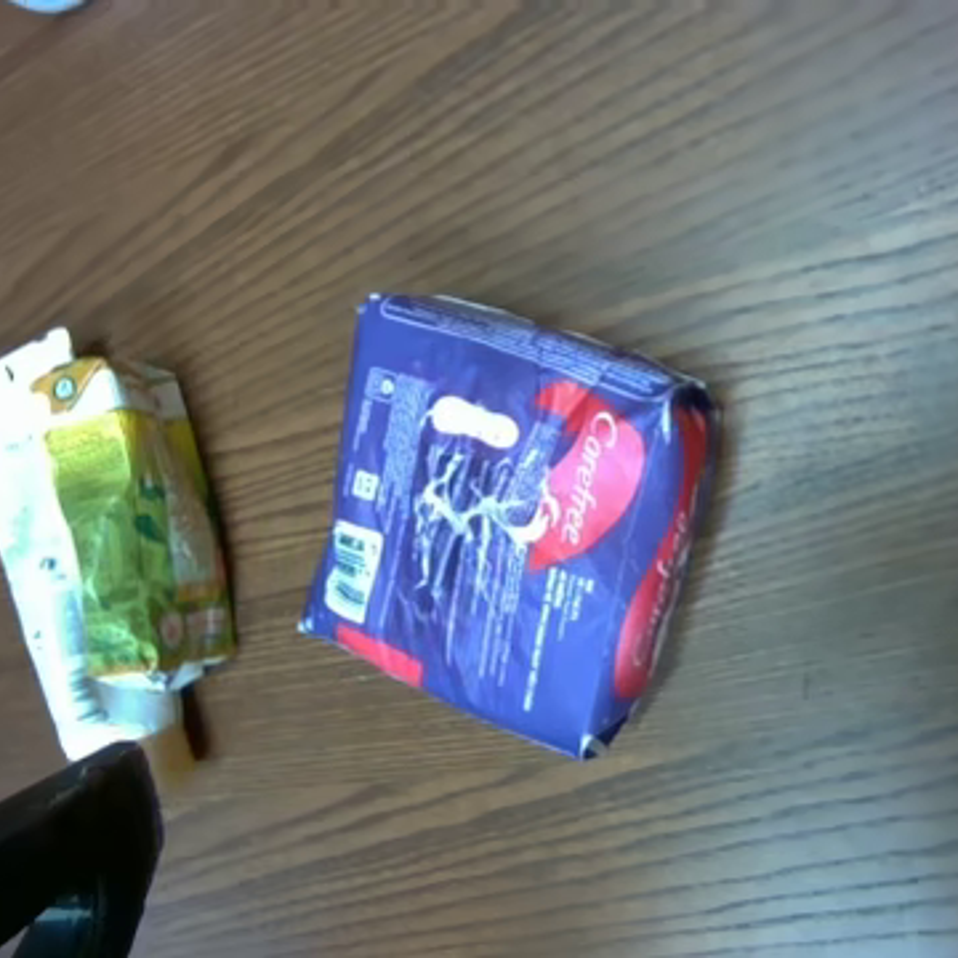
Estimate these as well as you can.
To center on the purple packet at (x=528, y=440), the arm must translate left.
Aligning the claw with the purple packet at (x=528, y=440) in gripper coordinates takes 14mm to the left and 29mm down.
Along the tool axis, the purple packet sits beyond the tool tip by 174mm.
